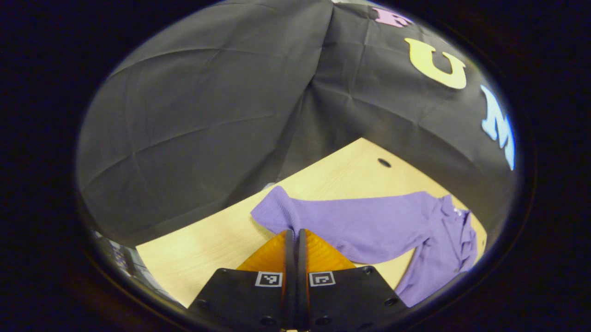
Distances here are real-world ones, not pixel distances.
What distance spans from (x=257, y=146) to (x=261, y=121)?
17.3 cm

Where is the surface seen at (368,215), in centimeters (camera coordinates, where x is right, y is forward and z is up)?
(12.6, 22.2, -9.0)

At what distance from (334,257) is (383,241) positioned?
0.16 m

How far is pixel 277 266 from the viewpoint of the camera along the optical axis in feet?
0.23

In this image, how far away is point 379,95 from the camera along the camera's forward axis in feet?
1.78

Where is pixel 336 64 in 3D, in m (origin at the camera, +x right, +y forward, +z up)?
(0.239, 0.617, 0.685)

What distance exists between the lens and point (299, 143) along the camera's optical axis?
1.03 meters

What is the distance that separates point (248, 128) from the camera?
702 mm

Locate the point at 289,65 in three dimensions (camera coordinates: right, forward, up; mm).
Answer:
(-32, 609, 638)

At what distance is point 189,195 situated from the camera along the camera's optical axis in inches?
23.97

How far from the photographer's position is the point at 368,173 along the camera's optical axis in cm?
36.9

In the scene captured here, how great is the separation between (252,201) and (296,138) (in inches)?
33.55

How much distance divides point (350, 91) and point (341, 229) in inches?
30.00

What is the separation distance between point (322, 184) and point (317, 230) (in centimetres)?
13.1

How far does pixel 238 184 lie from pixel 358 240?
82.3 centimetres

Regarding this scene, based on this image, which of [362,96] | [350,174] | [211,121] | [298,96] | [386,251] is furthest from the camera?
[298,96]

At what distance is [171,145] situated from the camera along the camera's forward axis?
1.394ft

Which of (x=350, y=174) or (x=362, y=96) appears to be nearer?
(x=350, y=174)

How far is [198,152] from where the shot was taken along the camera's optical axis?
0.55 meters

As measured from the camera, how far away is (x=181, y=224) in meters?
0.62

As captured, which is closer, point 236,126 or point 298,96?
point 236,126

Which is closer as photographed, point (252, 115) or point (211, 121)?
point (211, 121)

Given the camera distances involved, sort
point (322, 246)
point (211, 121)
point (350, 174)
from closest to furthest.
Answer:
point (322, 246), point (350, 174), point (211, 121)
